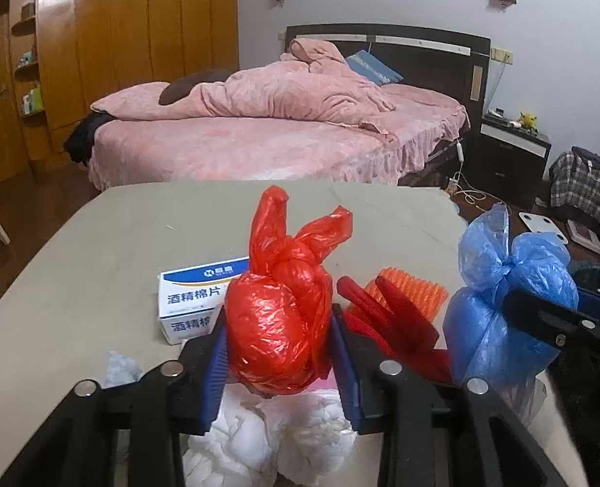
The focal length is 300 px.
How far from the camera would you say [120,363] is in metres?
0.159

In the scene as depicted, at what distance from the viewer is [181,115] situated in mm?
1075

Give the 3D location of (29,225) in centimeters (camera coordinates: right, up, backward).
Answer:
(-169.5, 10.0, -128.9)

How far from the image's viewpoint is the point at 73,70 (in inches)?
70.48

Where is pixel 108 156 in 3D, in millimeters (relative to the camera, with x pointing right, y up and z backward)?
(-803, 367, -1027)

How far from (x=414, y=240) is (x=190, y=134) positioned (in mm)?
795

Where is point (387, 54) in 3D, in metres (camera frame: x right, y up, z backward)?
(0.726, 1.488, -1.951)

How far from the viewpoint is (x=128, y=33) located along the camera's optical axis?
199.6 centimetres

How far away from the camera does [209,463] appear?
0.116m

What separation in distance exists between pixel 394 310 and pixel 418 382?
0.132 metres

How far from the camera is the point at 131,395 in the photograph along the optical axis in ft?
0.215

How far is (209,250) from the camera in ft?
1.019

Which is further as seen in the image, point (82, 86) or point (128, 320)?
point (82, 86)

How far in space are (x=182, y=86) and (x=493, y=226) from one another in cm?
136.0

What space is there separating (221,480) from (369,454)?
0.296 feet

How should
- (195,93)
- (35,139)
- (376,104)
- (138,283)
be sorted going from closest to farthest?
(138,283), (195,93), (376,104), (35,139)

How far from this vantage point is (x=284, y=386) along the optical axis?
104 millimetres

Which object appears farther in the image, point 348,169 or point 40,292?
point 348,169

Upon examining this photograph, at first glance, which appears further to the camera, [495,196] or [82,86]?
[82,86]

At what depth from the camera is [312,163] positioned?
70.9 cm

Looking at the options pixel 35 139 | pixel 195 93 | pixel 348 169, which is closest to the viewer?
pixel 348 169

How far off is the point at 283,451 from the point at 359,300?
12.6 cm

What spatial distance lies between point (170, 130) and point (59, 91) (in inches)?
85.86
